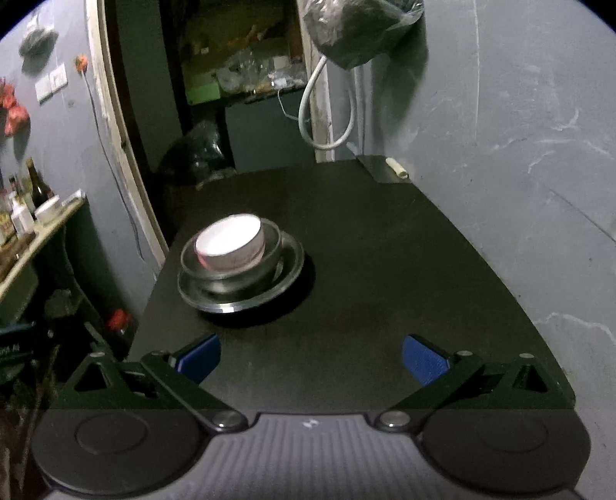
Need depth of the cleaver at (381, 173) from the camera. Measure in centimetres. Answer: 60.7 cm.
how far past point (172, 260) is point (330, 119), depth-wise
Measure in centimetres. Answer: 45.4 cm.
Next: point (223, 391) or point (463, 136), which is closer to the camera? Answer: Point (223, 391).
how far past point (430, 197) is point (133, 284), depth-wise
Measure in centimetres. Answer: 66.6 cm.
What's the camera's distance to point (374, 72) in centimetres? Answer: 61.5 cm.
